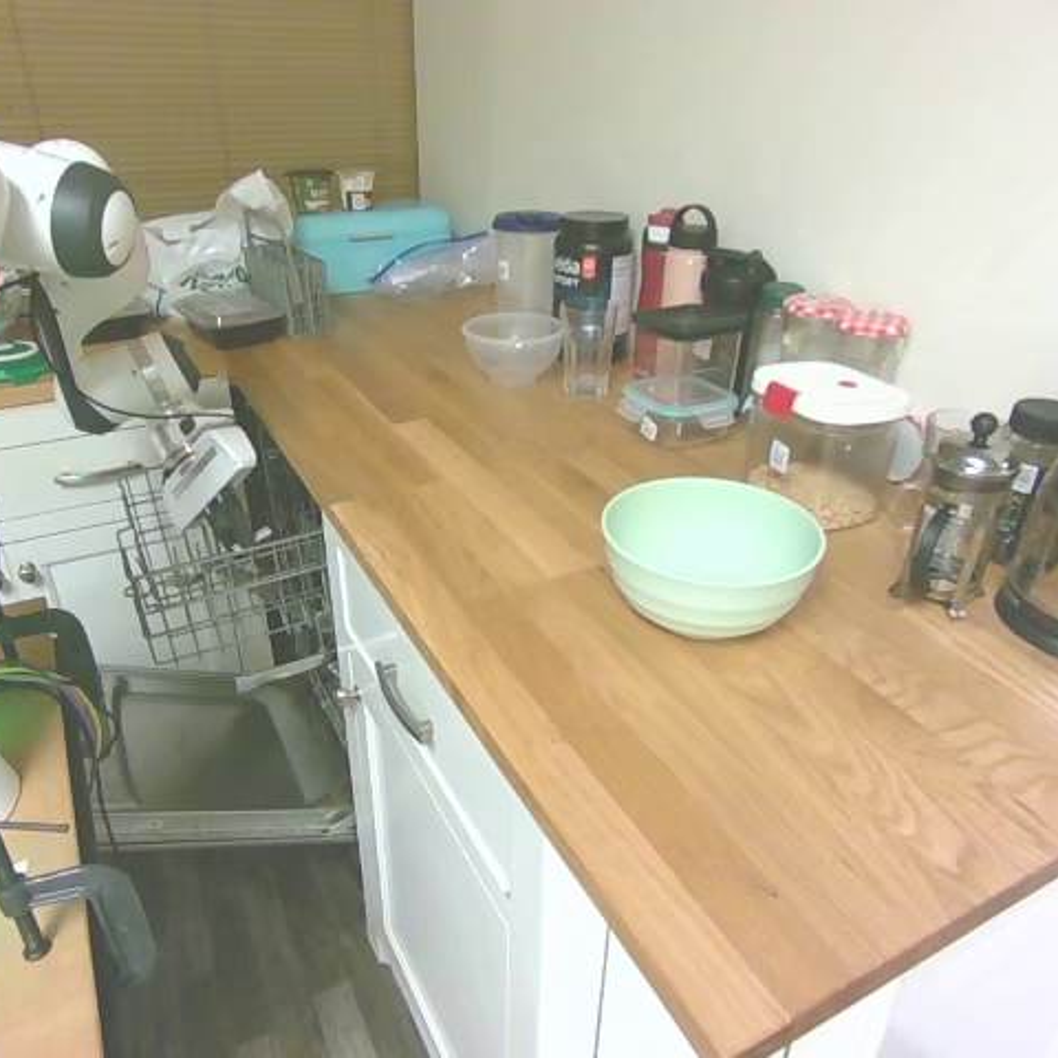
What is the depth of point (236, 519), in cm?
122.4
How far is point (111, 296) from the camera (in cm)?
96.7
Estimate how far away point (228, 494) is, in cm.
122.2
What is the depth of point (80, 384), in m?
1.082
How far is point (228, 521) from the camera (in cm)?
122.0
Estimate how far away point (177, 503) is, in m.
1.270
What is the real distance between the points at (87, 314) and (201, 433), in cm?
24.3
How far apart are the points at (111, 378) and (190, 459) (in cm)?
15.7
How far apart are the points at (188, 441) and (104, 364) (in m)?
0.147
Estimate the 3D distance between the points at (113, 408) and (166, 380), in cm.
7.7
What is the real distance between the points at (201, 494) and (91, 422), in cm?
17.7
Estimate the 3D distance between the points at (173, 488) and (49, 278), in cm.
39.2
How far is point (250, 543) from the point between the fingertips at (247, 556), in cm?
1.9
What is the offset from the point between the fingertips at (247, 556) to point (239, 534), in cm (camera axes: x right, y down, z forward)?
-0.9, -3.2, -1.1
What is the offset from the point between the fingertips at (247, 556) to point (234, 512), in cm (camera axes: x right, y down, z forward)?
-1.7, -6.3, -0.6
